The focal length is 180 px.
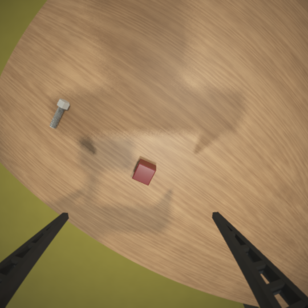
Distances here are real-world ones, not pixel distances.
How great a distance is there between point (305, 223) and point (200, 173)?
273 millimetres

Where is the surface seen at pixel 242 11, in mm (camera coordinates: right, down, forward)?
(130, -205, 186)

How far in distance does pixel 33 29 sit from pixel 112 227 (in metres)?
0.34

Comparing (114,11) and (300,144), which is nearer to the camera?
(114,11)

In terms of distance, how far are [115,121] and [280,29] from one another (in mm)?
291

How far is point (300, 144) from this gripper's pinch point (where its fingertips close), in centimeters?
27.8

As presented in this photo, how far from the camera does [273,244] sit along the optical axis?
0.903 ft

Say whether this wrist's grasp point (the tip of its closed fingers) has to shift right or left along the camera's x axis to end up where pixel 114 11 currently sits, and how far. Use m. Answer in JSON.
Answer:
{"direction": "left", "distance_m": 0.042}

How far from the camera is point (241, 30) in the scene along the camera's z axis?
0.637ft

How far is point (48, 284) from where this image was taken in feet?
4.45

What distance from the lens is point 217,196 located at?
249 millimetres

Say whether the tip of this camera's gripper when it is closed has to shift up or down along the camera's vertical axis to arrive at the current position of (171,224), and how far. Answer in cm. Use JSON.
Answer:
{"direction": "down", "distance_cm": 6.0}

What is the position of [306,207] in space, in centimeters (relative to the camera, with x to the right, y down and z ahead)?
(29.6, 10.2, 25.7)

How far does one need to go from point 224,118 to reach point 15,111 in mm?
309

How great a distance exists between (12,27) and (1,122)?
1.30m

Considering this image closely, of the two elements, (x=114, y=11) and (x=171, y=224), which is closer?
(x=114, y=11)

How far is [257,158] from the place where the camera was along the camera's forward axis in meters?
0.24

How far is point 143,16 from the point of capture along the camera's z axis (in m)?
0.19

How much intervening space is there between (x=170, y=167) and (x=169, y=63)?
5.30 inches

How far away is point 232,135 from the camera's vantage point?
229 millimetres

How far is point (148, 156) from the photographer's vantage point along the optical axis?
236 millimetres

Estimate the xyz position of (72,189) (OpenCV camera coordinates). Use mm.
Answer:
(-120, 52, 249)

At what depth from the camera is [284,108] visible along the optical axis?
218mm
